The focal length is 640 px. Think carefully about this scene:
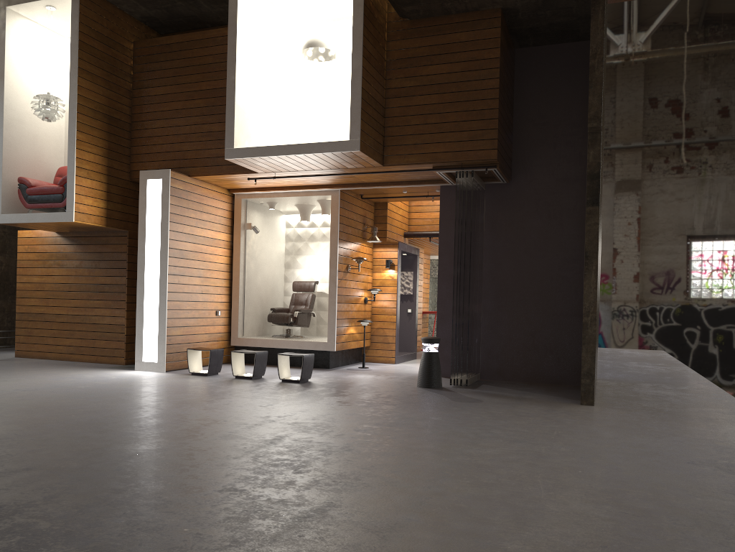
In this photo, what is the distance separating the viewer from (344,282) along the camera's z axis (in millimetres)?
10875

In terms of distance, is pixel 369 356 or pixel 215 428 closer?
pixel 215 428

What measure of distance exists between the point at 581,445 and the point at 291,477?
2529 mm

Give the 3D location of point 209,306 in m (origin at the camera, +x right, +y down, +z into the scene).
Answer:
(-2.66, -0.02, 10.69)

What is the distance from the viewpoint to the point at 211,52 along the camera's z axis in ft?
32.7

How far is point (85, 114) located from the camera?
9.59 meters

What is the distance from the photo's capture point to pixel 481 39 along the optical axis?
27.9ft

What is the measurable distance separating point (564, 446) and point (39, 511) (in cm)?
379

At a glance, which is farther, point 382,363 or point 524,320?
point 382,363

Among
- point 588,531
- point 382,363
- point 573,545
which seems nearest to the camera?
point 573,545

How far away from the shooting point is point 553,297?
9501 millimetres

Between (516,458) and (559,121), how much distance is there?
21.0 ft

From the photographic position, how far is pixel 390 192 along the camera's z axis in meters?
11.0

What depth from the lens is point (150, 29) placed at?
35.7ft

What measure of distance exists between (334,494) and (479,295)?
613cm

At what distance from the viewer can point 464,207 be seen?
890cm

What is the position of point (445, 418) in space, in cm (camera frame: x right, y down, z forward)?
(77, 110, 631)

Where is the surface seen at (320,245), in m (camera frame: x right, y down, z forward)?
(-0.93, -1.23, 12.52)

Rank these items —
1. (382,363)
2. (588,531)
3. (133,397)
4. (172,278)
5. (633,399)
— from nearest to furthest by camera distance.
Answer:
(588,531) < (133,397) < (633,399) < (172,278) < (382,363)

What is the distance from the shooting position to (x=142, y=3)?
32.8ft

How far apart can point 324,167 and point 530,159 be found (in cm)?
313

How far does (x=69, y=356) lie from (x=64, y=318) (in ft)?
2.21

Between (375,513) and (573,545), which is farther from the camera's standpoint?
(375,513)
